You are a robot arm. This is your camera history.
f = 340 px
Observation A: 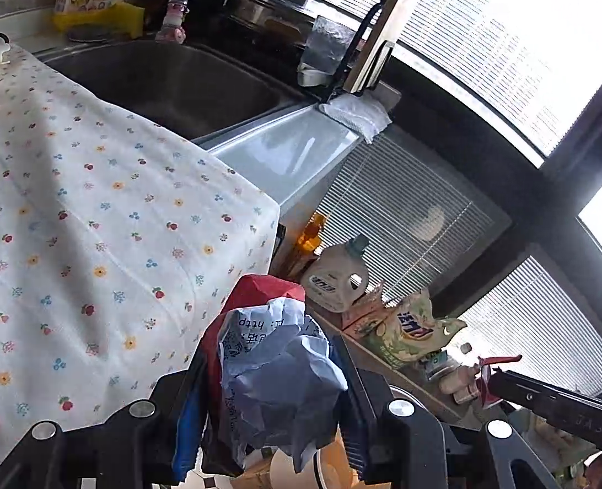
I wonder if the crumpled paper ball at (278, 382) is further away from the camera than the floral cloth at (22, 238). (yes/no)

no

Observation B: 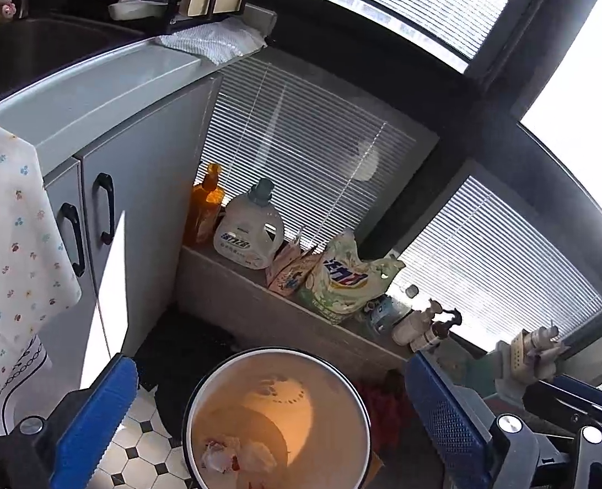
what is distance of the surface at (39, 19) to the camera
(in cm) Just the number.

35.2

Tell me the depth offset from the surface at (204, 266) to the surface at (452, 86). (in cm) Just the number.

-32.4

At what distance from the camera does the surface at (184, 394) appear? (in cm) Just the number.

95.1

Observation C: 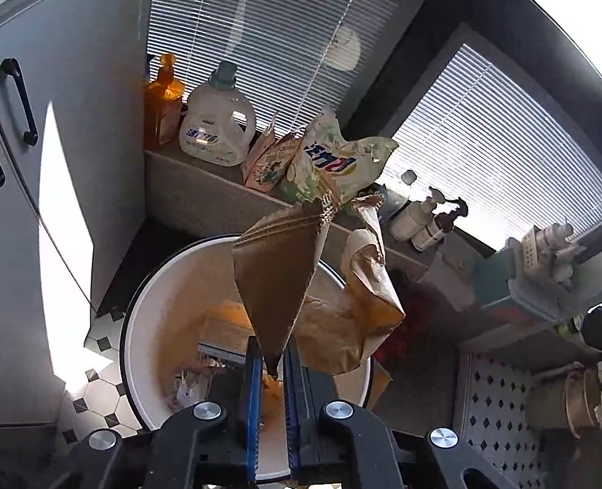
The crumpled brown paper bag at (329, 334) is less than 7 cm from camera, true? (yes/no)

no

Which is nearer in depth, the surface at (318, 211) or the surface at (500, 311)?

surface at (318, 211)

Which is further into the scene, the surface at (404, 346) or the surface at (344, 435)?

surface at (404, 346)

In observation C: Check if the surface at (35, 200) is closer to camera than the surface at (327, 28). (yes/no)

yes

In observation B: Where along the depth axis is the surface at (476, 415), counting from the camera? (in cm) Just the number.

7.3

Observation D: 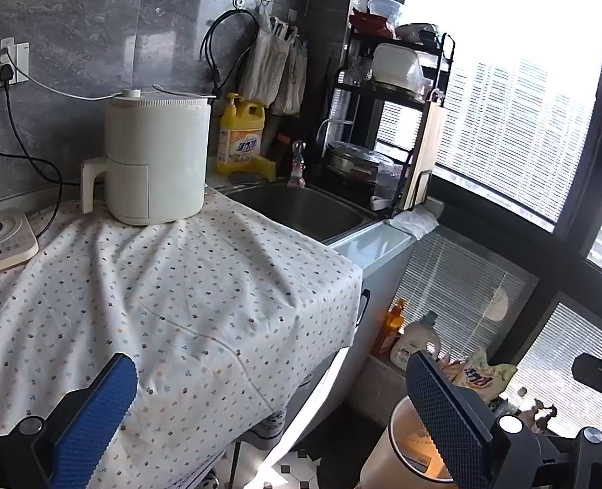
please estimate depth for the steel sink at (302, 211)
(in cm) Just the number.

103.7

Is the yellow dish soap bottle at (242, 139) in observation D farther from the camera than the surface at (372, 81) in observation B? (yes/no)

yes

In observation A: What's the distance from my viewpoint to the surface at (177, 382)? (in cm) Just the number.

8.5

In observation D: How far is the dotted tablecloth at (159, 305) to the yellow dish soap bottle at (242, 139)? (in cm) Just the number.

64.0

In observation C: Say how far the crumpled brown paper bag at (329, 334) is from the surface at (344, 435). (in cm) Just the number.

6.6

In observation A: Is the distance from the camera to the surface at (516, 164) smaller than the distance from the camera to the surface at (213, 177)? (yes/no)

no

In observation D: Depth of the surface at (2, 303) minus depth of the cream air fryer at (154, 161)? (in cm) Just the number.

-21.7

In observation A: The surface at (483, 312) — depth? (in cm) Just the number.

87.8

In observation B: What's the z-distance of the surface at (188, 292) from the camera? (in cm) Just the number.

100.1

